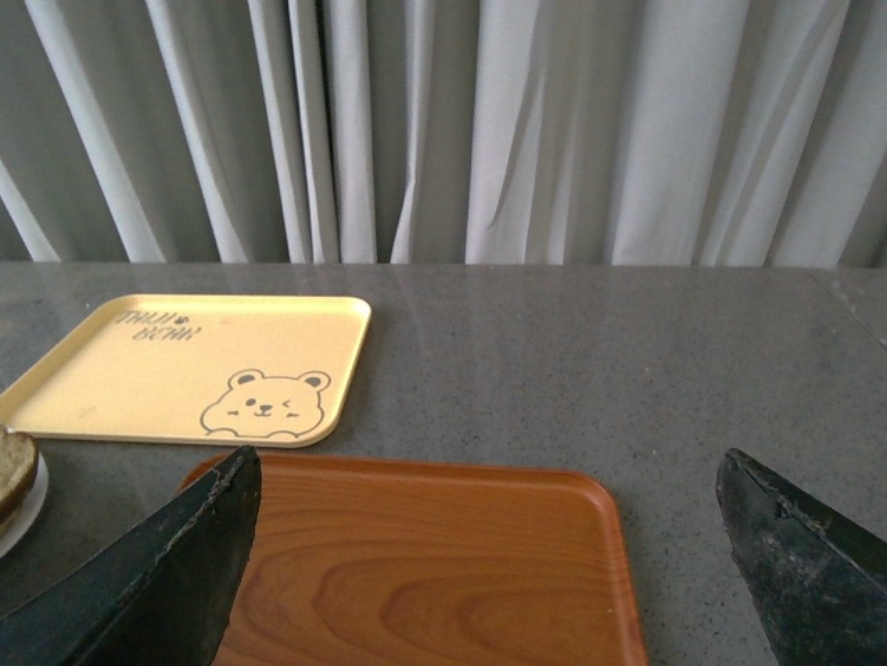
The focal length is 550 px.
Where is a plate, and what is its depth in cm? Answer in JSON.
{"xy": [232, 371], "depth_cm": 52.7}
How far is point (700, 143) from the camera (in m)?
0.582
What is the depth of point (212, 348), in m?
0.560
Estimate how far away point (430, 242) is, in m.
0.709
